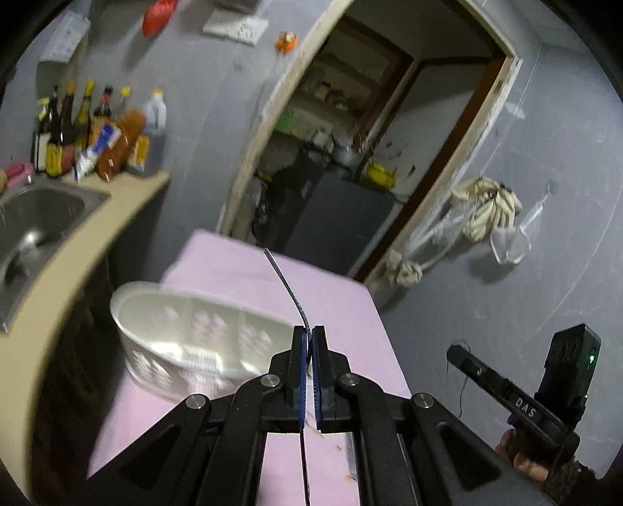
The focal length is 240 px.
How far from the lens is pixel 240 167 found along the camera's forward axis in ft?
2.189

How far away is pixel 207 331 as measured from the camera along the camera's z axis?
24.6 cm

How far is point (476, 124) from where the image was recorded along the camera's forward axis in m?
0.657

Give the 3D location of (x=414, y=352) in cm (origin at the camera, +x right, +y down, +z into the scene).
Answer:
(45.7, 34.6, 91.0)

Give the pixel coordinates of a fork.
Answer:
(290, 292)

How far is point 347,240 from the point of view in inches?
53.85

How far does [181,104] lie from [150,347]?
0.674 m

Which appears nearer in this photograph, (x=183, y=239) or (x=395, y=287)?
(x=183, y=239)

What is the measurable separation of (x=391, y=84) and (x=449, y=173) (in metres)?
1.301

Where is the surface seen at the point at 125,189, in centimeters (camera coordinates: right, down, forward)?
(-45.6, -20.6, 44.9)

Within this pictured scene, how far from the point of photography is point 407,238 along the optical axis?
0.958 m

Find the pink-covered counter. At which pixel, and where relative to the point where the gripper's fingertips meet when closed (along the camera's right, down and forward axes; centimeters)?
[343,308], offset (7.9, 4.7, 39.6)

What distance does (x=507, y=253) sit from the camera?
1.875ft

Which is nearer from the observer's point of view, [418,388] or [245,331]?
[245,331]

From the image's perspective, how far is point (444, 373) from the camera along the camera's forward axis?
74.5cm

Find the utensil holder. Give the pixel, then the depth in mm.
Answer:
(195,343), 254 mm

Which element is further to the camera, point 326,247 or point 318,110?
point 318,110

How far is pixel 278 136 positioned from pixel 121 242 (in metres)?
1.457

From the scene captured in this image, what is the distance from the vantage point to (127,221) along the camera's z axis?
15.39 inches

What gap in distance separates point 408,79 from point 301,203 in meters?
1.464
